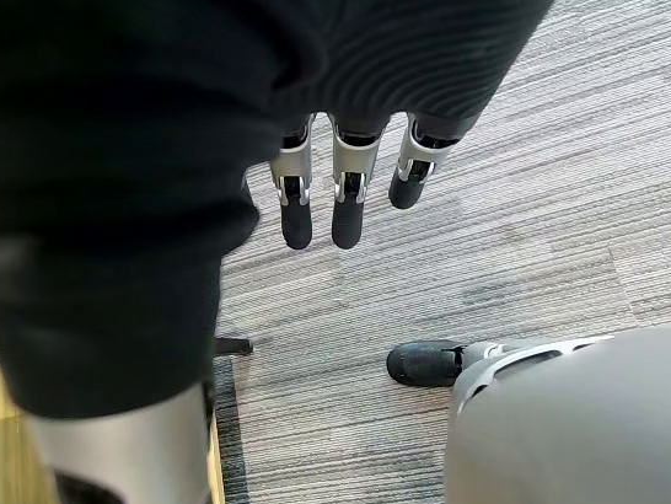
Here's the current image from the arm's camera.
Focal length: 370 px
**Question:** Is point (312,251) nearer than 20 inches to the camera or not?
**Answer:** No.

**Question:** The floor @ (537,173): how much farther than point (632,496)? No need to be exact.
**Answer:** 19 inches.

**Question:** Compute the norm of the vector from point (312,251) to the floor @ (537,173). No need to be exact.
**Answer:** 14 inches.

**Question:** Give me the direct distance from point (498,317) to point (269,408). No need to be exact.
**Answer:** 15 inches.

